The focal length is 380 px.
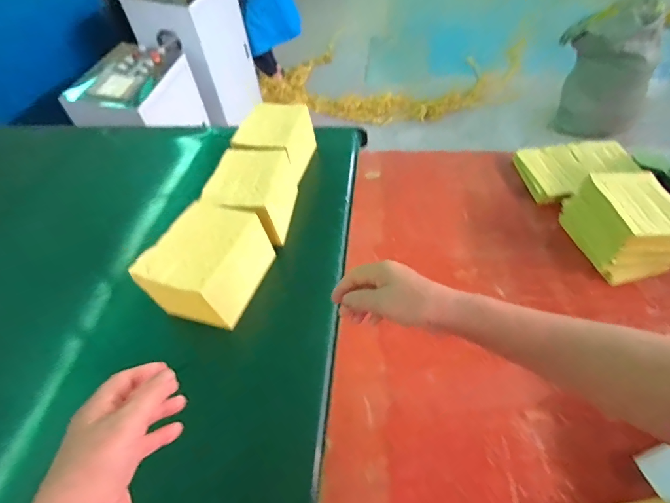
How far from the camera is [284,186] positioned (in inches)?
29.06

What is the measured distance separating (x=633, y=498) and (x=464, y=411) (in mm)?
204

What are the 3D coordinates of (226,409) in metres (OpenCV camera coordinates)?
(-0.151, 0.225, 0.562)

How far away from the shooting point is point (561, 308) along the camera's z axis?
0.581m

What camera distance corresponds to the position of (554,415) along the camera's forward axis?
18.68 inches

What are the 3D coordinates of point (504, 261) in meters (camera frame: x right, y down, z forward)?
(0.308, 0.018, 0.658)

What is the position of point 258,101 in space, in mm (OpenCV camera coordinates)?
(-478, -971, 2525)

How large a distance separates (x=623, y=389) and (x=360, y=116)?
2.443 metres

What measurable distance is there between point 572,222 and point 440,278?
27.4 cm

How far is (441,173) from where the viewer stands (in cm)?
82.4

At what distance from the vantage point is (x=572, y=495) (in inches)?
16.50

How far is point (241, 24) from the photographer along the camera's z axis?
7.479ft

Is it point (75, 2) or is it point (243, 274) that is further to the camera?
point (75, 2)

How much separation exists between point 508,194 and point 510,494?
1.760ft

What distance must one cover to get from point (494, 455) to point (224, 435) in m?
0.358

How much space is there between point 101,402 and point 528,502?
453 mm

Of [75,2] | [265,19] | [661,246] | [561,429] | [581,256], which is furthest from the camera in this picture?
[265,19]

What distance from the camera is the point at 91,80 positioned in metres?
1.491

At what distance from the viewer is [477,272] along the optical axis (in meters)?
0.642

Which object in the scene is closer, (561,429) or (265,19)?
(561,429)

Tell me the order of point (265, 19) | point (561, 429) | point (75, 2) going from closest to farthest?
1. point (561, 429)
2. point (75, 2)
3. point (265, 19)

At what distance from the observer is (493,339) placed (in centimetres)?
35.2

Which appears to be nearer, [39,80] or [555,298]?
[555,298]
